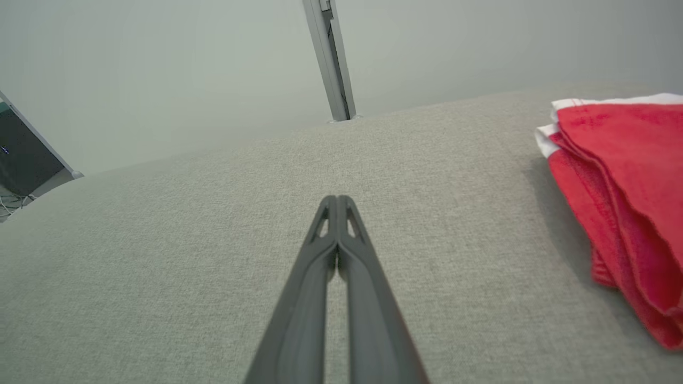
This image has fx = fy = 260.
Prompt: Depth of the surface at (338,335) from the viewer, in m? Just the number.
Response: 0.146

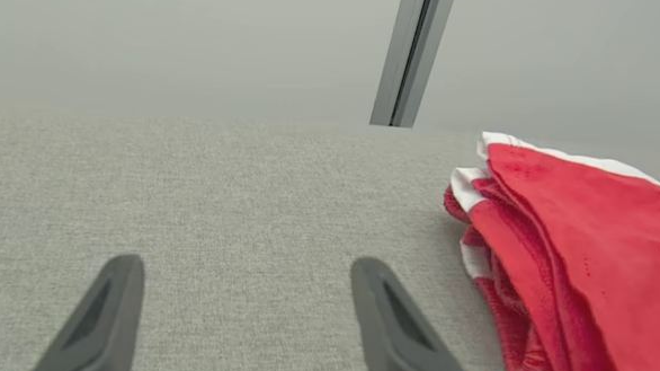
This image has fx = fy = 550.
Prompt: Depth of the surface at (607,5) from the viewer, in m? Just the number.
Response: 0.766

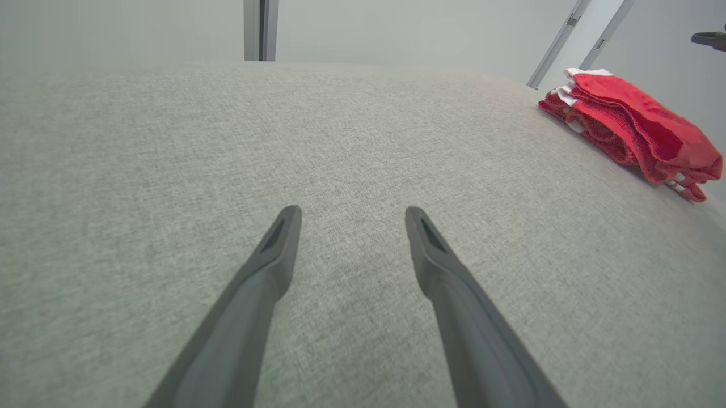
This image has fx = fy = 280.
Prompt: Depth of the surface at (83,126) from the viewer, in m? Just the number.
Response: 0.143

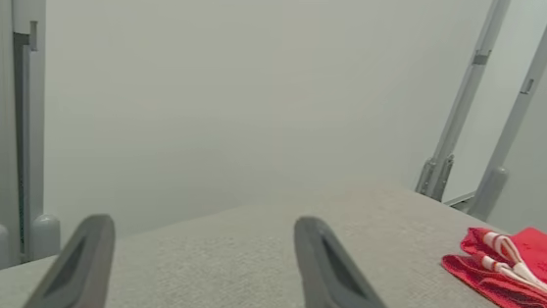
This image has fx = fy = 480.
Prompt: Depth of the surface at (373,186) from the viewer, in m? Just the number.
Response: 0.644

